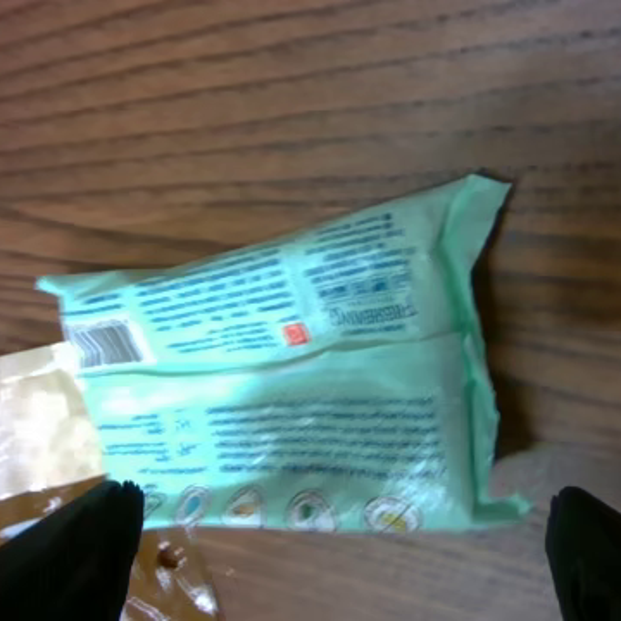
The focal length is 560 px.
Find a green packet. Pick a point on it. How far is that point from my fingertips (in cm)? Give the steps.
Where the fingertips would meet: pixel (344, 513), depth: about 9.5 cm
Green packet: pixel (287, 387), depth: about 13.1 cm
Forward = object depth - fingertip depth = 13.1 - 9.5 = 3.6 cm
Right of the fingertips: about -1.3 cm
Down from the fingertips: about -1.6 cm
Total distance = sqrt(forward^2 + right^2 + down^2) = sqrt(3.6^2 + (-1.3)^2 + (-1.6)^2) = 4.1 cm
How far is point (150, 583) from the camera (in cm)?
18.9
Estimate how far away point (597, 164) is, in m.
0.118
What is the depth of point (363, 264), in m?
0.117
